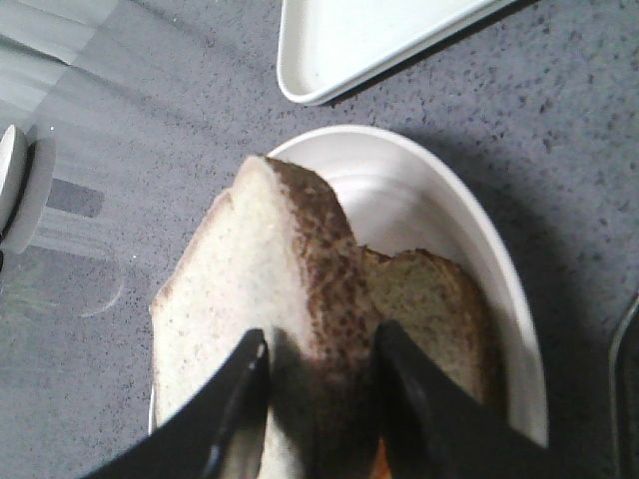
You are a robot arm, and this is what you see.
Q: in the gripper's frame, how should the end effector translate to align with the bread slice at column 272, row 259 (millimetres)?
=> 13 left and 25 up
